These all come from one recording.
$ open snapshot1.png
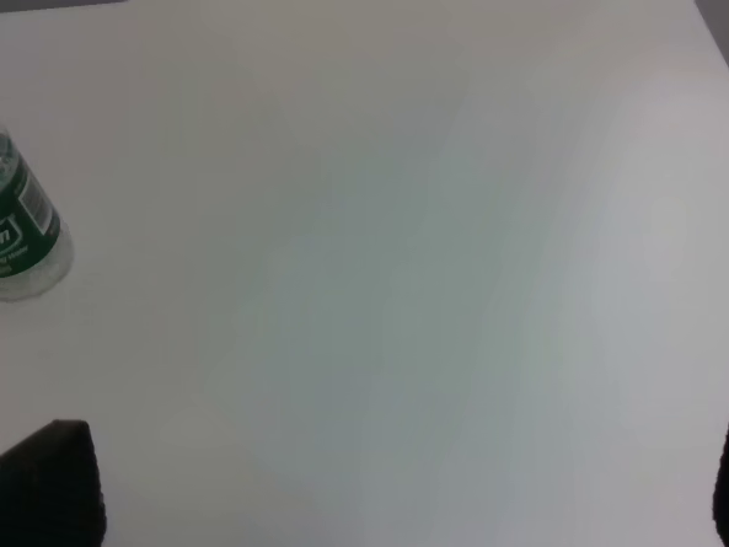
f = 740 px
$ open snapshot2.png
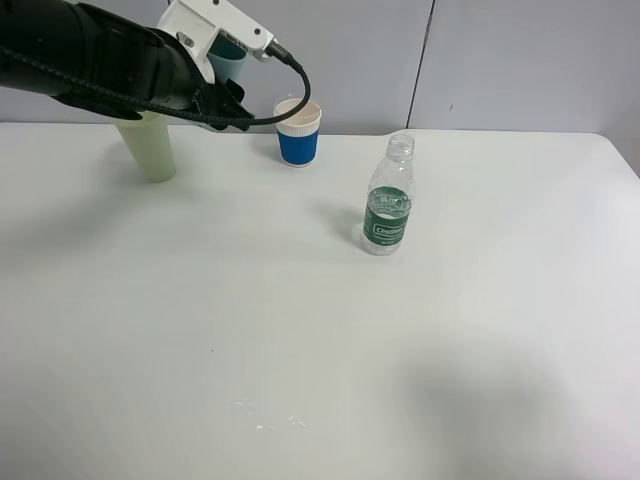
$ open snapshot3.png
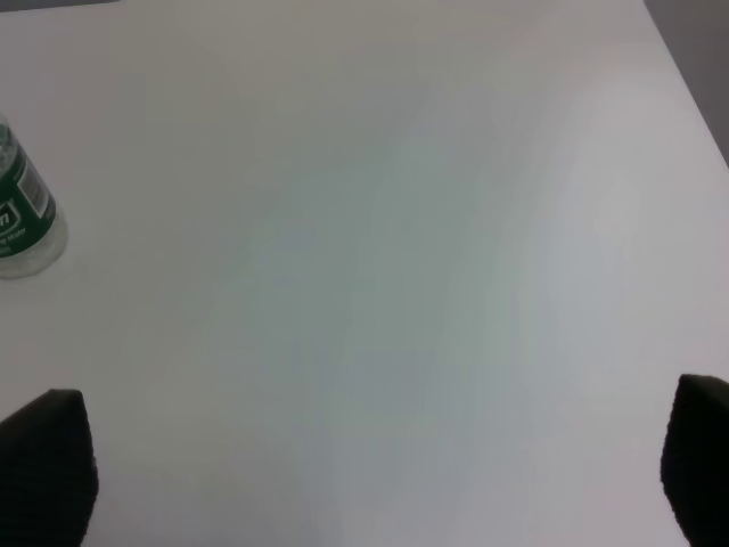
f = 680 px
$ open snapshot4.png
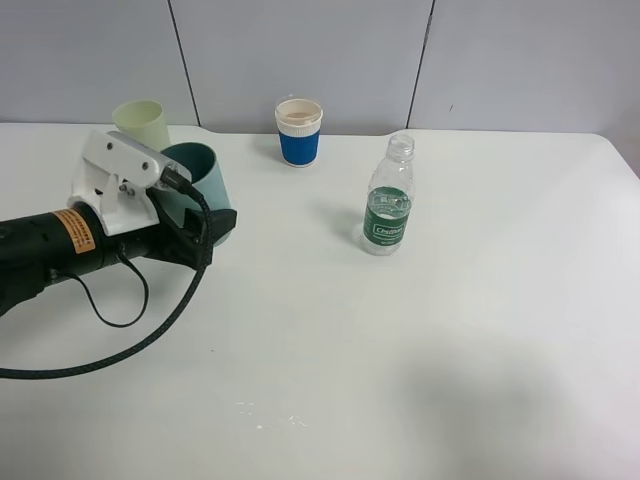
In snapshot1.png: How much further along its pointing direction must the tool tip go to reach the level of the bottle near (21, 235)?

27.3 cm

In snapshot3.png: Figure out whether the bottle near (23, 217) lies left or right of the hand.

left

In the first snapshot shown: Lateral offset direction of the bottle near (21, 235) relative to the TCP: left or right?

left

